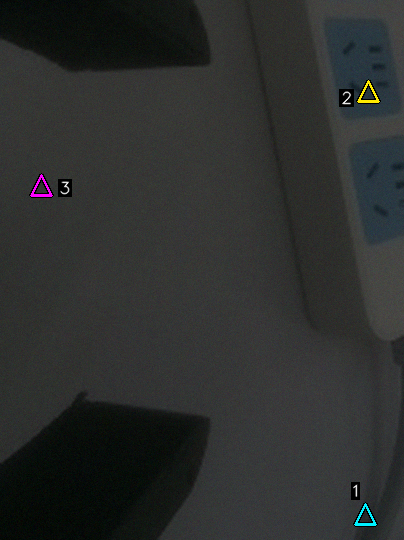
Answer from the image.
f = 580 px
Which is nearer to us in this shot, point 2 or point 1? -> Point 2
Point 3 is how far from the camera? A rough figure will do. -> Roughly 16 cm
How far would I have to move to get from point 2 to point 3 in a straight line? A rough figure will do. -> Roughly 11 cm
